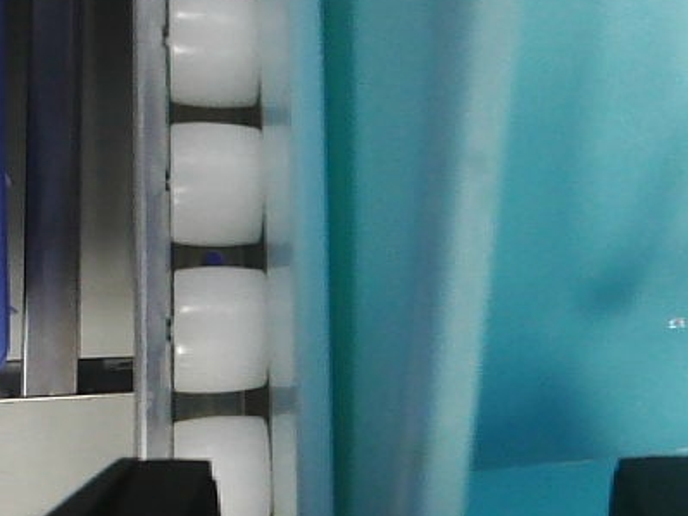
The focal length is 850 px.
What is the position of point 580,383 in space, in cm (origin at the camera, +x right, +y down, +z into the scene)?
(6.1, 3.3, 21.6)

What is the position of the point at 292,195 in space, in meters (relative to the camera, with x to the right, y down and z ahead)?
(-0.007, -0.008, 0.117)

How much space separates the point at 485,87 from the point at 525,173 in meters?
0.145

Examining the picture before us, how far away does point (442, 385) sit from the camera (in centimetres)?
7.5

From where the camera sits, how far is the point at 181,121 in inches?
8.53

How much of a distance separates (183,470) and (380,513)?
0.028 metres

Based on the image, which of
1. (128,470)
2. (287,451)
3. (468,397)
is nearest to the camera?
(468,397)

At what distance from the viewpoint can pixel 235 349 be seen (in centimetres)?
21.4

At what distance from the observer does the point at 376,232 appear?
0.090 metres

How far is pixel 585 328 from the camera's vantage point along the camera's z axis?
8.40 inches

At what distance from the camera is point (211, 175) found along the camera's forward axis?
0.216 m

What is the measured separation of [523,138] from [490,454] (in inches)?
3.23

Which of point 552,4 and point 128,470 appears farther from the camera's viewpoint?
point 552,4

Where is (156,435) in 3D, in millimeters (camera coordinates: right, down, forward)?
(-47, 44, 217)

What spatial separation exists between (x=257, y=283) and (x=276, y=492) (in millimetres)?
52

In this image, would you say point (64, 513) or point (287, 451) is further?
point (287, 451)

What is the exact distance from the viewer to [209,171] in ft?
0.709

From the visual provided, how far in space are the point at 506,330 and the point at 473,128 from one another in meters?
0.153

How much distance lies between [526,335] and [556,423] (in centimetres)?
2.5

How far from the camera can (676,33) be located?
0.660 feet

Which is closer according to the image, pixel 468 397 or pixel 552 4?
pixel 468 397

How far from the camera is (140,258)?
21.5 centimetres

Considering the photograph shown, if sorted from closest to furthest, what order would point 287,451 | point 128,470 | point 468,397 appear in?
1. point 468,397
2. point 128,470
3. point 287,451
